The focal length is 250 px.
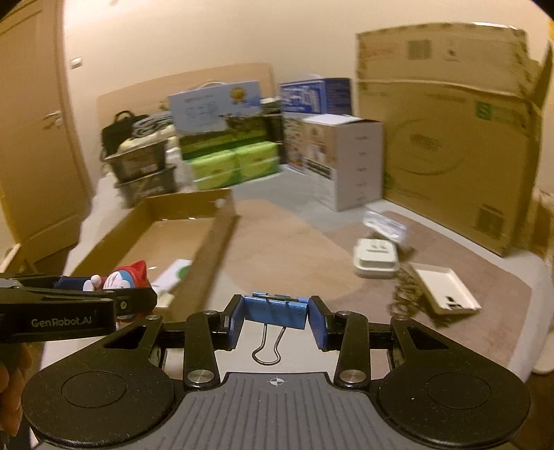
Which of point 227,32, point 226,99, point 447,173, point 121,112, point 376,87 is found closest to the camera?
point 447,173

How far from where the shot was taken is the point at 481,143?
297 mm

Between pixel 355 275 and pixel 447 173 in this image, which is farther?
pixel 447 173

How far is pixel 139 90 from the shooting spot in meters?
1.338

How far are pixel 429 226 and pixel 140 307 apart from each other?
1.593ft

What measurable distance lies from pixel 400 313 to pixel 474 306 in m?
0.109

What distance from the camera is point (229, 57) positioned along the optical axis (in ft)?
5.068

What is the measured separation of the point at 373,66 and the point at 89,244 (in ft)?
2.572

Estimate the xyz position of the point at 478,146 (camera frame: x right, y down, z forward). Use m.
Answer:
(0.328, -0.150, 0.304)

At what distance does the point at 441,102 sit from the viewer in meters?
0.332

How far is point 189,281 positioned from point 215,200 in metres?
0.275

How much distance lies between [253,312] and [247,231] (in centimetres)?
36.8

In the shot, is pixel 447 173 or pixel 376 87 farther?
pixel 376 87

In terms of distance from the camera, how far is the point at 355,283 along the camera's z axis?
1.114ft

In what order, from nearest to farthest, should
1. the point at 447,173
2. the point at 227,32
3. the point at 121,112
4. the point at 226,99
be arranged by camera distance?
1. the point at 447,173
2. the point at 226,99
3. the point at 121,112
4. the point at 227,32

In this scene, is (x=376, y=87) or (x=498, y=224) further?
(x=376, y=87)

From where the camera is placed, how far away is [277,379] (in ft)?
0.188

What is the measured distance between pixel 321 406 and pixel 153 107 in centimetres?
184.4

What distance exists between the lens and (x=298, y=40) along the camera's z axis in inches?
53.69

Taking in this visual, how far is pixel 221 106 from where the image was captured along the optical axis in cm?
65.9

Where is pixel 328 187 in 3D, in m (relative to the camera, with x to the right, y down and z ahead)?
(0.107, -0.107, 0.519)

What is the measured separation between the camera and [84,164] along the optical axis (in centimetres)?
139.5

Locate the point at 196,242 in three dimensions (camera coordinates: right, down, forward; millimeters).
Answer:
(-150, 6, 472)
